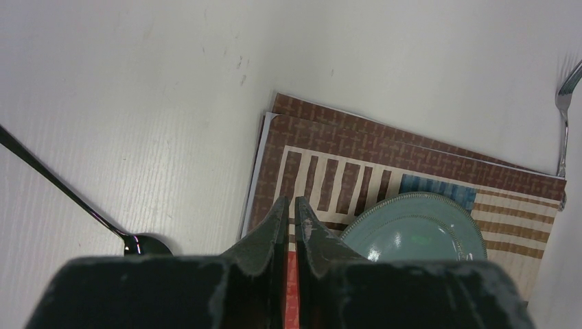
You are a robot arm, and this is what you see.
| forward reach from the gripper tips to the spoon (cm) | 3.2 |
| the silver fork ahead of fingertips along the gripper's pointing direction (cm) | 23.2 |
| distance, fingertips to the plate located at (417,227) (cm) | 23.9 |
